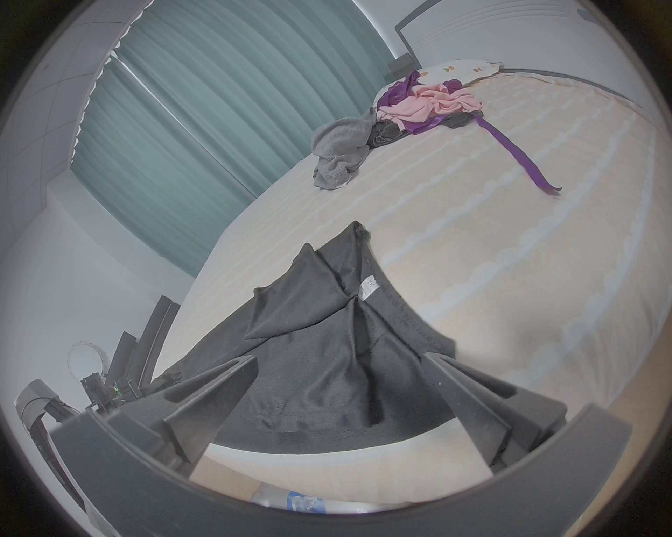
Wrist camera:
Depth comparison of pixel (291, 317) and pixel (312, 106): the farther is pixel (312, 106).
Checking pixel (479, 156) against pixel (265, 189), the farther from the camera turns out to be pixel (265, 189).
The range from the camera to pixel (442, 307) is 0.13 m.
The segment joining pixel (312, 106) and pixel (496, 349) has a length of 1.69 m.
Of pixel (268, 313) and pixel (496, 349), the one nearer the lens is pixel (496, 349).
